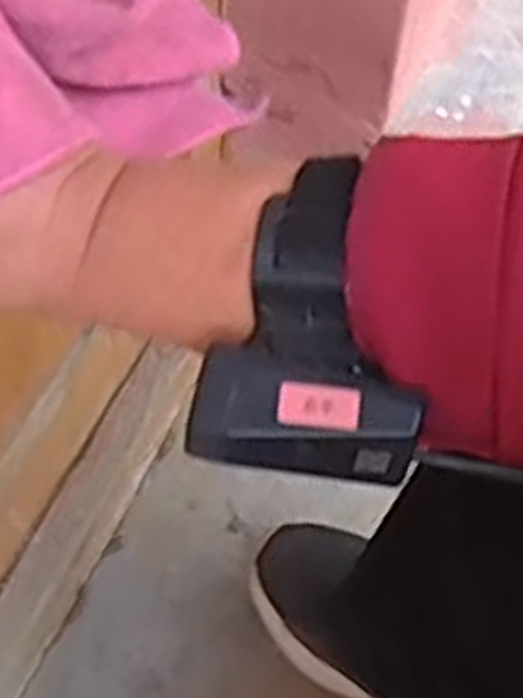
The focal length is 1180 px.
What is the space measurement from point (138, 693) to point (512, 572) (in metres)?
0.437

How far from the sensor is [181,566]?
896 millimetres

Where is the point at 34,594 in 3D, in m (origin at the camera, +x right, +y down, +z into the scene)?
(-0.164, 0.178, 0.842)

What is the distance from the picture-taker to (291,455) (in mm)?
368

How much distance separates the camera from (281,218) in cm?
37.6

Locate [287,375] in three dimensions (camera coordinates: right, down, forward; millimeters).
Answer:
(8, 8, 373)

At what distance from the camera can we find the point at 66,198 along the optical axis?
0.386 meters

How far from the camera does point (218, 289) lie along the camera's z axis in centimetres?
37.8

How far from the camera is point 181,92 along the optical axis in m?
0.577

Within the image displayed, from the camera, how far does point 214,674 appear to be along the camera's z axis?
33.73 inches

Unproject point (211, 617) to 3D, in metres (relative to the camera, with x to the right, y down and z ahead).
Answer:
(-0.038, 0.202, 0.878)

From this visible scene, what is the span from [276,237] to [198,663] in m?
0.558

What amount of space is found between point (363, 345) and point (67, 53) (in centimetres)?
20.8

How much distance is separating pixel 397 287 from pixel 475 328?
0.086ft

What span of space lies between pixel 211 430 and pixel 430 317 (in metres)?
0.076

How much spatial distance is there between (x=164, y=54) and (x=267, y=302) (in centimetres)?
22.5

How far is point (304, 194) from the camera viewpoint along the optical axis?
1.261 feet

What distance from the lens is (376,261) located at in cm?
35.8
